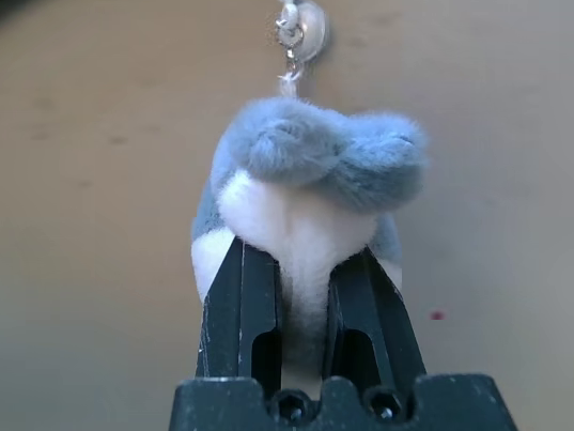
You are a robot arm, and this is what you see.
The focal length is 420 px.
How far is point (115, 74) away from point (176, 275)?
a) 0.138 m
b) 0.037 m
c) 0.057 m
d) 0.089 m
d
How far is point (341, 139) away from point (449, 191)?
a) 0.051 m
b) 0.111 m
b
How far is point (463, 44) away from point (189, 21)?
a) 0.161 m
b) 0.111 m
b
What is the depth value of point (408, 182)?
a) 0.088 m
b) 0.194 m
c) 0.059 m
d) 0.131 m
a
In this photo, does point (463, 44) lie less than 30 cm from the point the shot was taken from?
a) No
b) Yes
b
